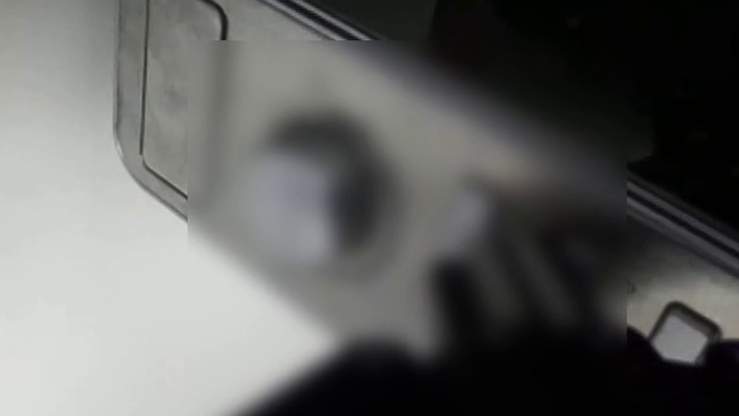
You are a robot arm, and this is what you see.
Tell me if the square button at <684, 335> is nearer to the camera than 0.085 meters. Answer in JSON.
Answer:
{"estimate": false}
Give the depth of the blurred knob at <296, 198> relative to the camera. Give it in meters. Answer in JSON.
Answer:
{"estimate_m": 0.201}
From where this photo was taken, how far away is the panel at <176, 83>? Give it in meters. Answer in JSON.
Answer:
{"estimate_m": 0.232}
